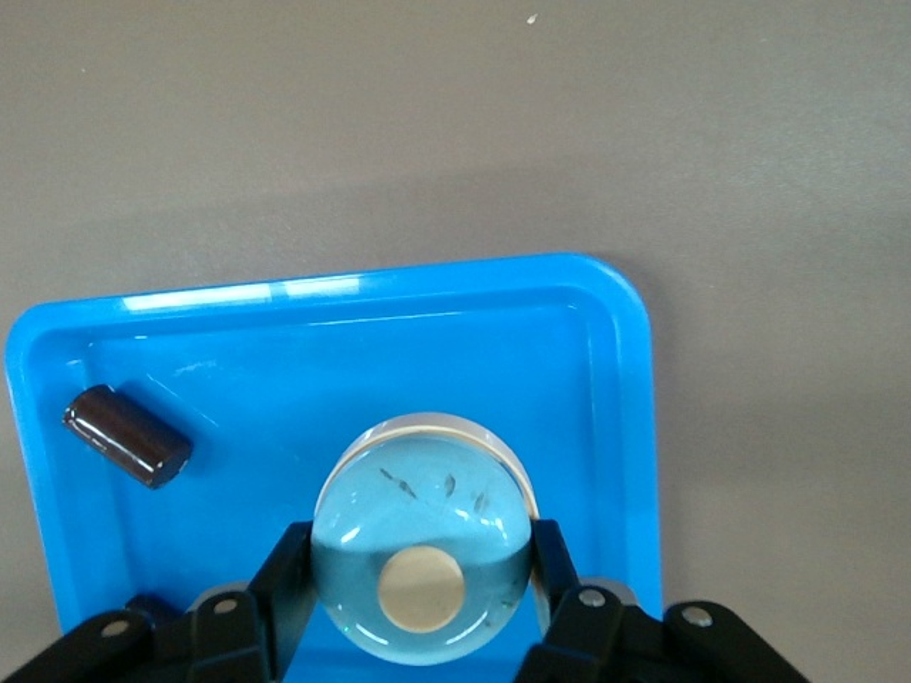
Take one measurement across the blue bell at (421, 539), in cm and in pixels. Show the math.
Actual size ~ 5.3 cm
Edges: (313, 528), (529, 550)
Size in pixels = sqrt((529 - 313)**2 + (550 - 528)**2) = 217 px
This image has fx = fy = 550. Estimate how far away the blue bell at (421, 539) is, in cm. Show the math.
Depth = focal length * actual size / size in pixels = 550 * 5.3 / 217 = 13.4 cm
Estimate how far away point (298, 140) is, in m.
0.274
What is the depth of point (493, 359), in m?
0.269
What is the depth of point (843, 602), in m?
0.260
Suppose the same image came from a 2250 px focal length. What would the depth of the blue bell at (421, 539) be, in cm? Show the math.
Depth = focal length * actual size / size in pixels = 2250 * 5.3 / 217 = 55.0 cm
